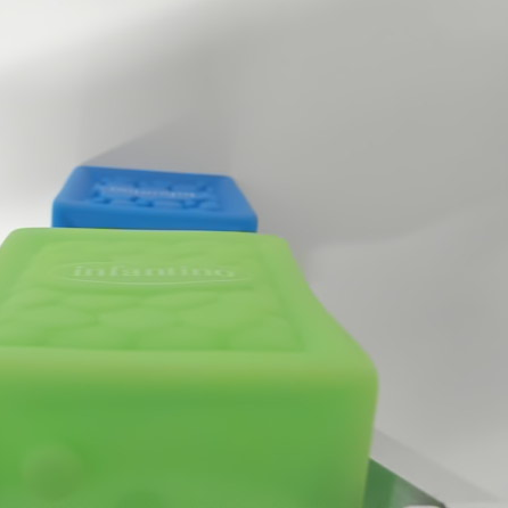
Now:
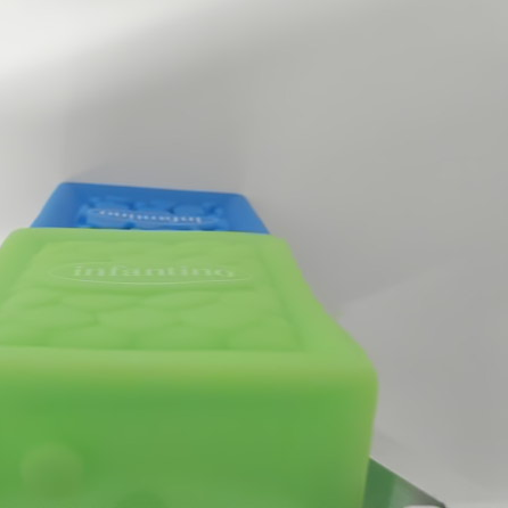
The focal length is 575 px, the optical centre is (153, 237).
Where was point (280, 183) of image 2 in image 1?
[262, 167]
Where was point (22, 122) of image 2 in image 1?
[44, 115]
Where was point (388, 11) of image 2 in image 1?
[351, 22]
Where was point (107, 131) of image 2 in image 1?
[116, 122]
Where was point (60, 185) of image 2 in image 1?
[75, 169]
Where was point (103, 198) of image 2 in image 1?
[112, 178]
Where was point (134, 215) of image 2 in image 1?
[139, 191]
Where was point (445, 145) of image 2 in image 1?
[401, 133]
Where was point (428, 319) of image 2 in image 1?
[390, 283]
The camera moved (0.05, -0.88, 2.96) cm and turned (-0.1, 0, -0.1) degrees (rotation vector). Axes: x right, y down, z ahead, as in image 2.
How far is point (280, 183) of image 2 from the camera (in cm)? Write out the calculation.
Match in image 1: (262, 167)
Lens distortion: small
With the camera's turn undone = (262, 167) rotated by (0.1, 0, 0.1) degrees = (262, 166)
Parallax in x = 262 − 280 = -18 px
Pixels from centre = 262 − 153 = 109 px
Depth = (focal length × move right − pixels from centre × move ahead) ÷ parallax = (575 × 0.05 − 109 × 2.96) ÷ (-18) = (28.75 − 322.64) ÷ (-18) = -293.89 ÷ (-18) = 16.3 cm
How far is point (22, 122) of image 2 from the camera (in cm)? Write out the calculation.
Match in image 1: (44, 115)
Lens distortion: small
With the camera's turn undone = (44, 115) rotated by (0.1, 0, 0.1) degrees = (44, 114)
Parallax in x = 44 − 22 = 22 px
Pixels from centre = 44 − 153 = -109 px
Depth = (focal length × move right − pixels from centre × move ahead) ÷ parallax = (575 × 0.05 − (-109) × 2.96) ÷ 22 = (28.75 − (-322.64)) ÷ 22 = 351.39 ÷ 22 = 16.0 cm
